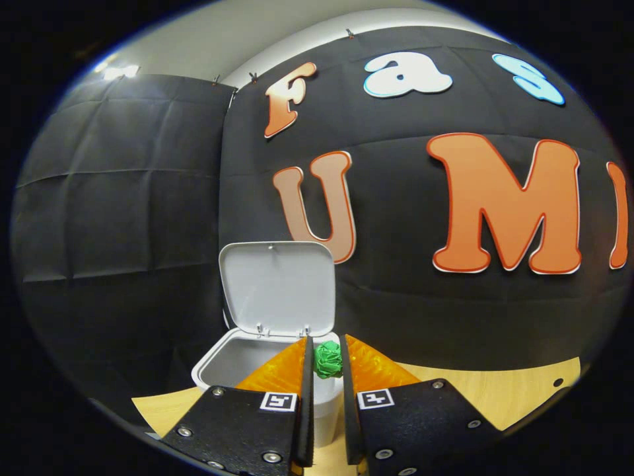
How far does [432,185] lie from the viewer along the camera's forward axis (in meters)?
0.369

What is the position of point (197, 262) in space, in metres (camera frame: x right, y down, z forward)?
(-0.444, 0.098, 0.688)

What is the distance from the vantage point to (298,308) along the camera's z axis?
1.091ft

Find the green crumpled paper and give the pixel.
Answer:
(328,359)

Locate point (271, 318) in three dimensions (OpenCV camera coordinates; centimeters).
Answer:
(-8.0, 15.9, 33.8)

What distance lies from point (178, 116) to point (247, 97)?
324mm

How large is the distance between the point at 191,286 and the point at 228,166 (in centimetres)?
56.1

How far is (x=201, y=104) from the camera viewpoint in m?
0.695

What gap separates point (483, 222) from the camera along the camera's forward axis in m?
0.309

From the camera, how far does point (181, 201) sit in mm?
658

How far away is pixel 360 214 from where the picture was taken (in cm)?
48.0

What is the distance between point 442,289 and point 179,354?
92.8 centimetres

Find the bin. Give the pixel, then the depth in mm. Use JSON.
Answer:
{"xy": [224, 363], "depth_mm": 262}

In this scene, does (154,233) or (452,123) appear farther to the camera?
(154,233)

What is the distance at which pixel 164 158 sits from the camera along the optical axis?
602 millimetres

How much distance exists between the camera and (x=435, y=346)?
0.405 metres

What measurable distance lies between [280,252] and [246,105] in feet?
2.720

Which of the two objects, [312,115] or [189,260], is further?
[189,260]

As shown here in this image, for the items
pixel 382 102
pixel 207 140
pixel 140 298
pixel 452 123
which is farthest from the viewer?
pixel 207 140
